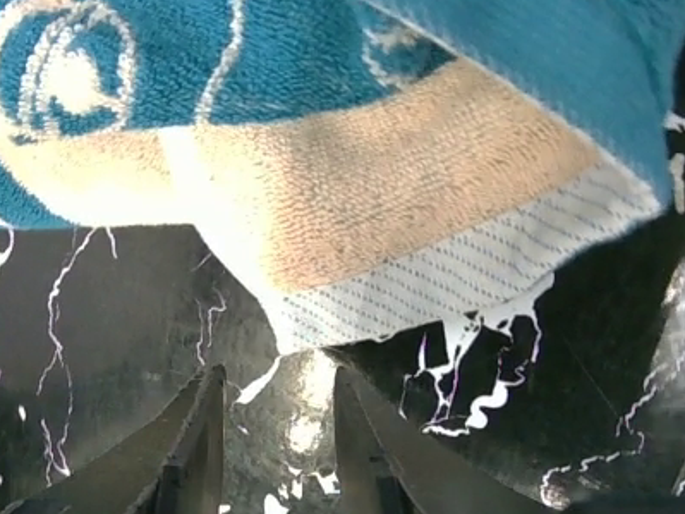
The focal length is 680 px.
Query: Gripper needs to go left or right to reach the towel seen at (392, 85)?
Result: right
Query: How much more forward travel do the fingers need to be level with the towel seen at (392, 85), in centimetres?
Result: 3.6
